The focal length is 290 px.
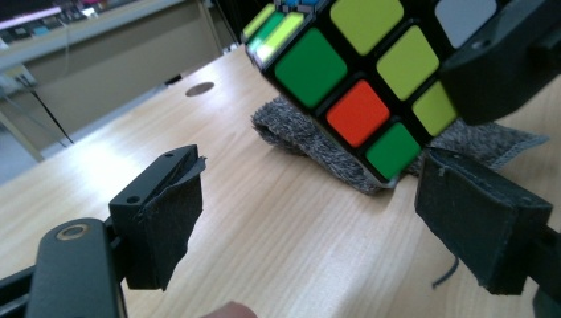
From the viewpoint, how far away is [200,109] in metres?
0.403

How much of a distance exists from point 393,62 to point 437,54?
0.013 m

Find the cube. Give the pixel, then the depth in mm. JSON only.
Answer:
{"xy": [357, 72], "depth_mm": 88}

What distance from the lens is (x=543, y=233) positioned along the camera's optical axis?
64 millimetres

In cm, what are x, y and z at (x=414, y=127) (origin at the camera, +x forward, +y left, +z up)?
(9.6, -4.5, 1.0)

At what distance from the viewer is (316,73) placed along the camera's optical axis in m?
0.088

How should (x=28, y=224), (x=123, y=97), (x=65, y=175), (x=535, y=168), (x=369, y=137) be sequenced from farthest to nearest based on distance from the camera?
(x=123, y=97) → (x=65, y=175) → (x=28, y=224) → (x=535, y=168) → (x=369, y=137)

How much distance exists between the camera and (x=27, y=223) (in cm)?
28.5

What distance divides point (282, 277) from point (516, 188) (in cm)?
13.5

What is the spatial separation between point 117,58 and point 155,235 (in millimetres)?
1654

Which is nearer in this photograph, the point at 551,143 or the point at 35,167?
the point at 551,143

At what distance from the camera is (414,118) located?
94mm

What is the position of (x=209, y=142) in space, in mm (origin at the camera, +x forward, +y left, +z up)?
(323, 79, 19)

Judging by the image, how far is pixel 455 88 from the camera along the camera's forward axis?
8.1 cm

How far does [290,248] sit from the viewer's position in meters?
0.188

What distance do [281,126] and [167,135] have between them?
18.7cm

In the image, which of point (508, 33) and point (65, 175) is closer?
point (508, 33)

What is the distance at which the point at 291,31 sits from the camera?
0.086m
